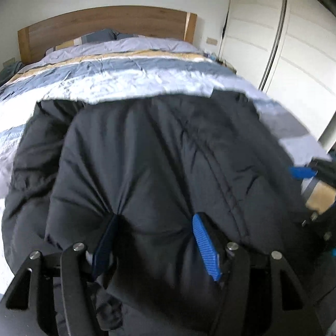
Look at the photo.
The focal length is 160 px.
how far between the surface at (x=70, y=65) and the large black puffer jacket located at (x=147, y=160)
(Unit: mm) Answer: 990 millimeters
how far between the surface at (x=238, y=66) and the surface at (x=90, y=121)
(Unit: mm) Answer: 2028 millimeters
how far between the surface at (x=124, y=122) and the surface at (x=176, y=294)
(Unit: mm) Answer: 159 millimeters
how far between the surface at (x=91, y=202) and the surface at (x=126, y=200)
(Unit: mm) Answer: 29 millimeters
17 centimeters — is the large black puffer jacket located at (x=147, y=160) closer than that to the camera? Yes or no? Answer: yes
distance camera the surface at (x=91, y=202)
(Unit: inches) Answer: 4.4 inches
